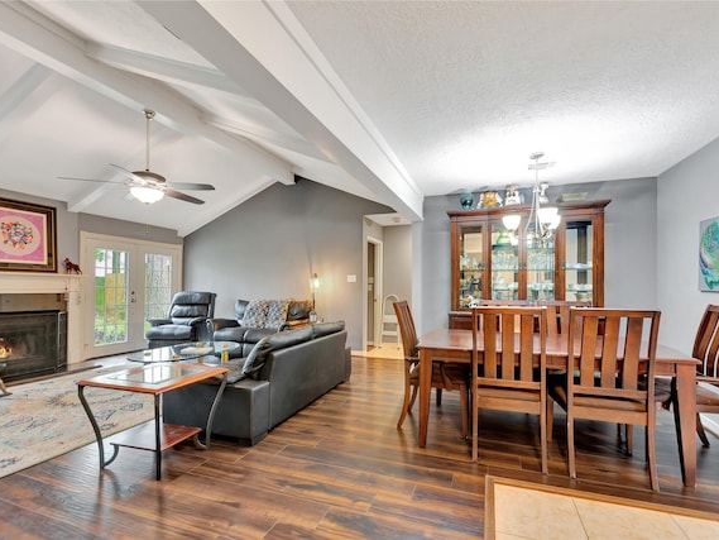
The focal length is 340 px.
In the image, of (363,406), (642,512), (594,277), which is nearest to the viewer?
(642,512)

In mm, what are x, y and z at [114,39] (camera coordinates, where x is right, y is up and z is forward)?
(-1935, 1812, 2701)

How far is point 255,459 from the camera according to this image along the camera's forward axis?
7.89 feet

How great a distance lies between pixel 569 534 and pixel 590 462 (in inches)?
34.5

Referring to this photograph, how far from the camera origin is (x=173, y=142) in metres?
4.82

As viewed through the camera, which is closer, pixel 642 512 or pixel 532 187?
pixel 642 512

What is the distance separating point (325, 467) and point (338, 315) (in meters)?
4.00

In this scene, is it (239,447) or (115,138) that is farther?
(115,138)

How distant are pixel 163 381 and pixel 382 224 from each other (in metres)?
5.29

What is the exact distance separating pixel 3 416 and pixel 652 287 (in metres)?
6.86

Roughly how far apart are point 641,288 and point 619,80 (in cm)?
301

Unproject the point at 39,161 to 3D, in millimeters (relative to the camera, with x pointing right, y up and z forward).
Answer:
(-4046, 1372, 4321)

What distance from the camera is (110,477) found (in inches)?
85.3

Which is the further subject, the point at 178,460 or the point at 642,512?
the point at 178,460

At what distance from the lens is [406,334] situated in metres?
3.12

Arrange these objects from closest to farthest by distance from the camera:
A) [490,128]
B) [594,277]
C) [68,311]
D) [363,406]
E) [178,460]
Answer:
[178,460]
[490,128]
[363,406]
[594,277]
[68,311]

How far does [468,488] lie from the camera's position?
2093mm

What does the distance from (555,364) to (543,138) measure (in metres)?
1.95

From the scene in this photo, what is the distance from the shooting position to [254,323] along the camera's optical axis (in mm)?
5888

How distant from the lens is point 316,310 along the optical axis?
254 inches

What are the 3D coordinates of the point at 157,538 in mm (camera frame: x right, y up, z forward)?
(-976, -1293, 1652)

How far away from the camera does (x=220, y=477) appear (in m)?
2.18

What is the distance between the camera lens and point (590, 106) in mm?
2509
